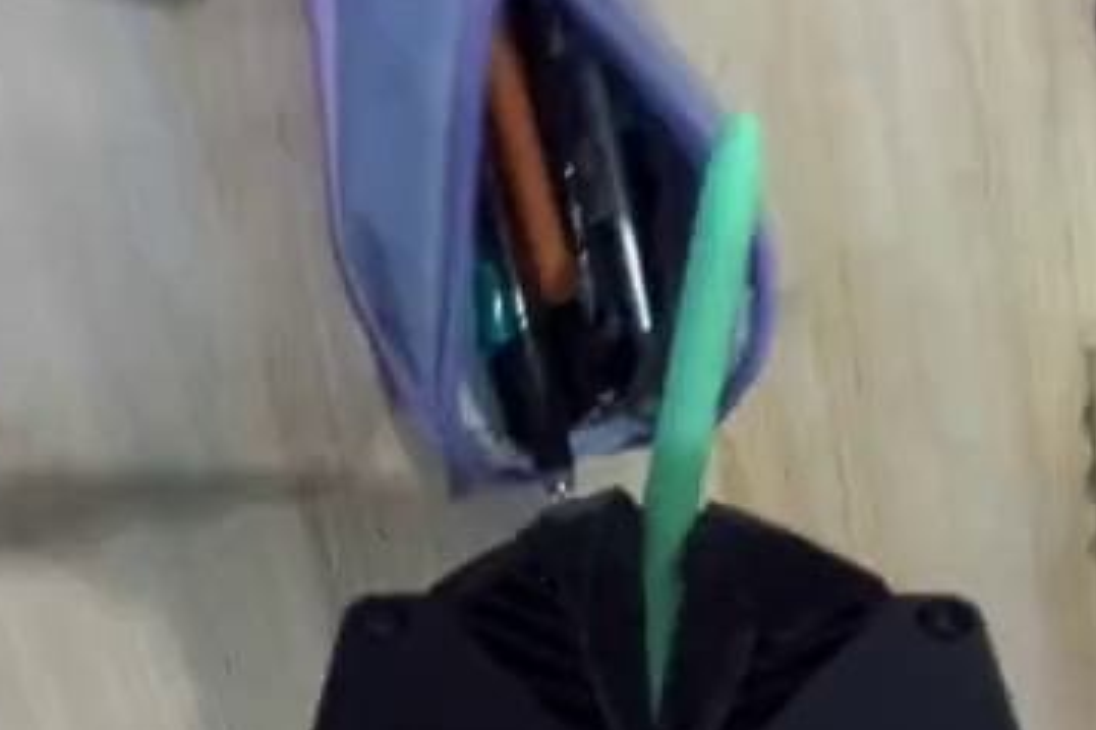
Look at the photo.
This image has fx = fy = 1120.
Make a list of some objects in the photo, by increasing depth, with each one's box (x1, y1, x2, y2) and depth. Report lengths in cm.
1. orange pen: [488, 31, 577, 305]; 30.9 cm
2. black pen: [473, 165, 574, 495]; 31.1 cm

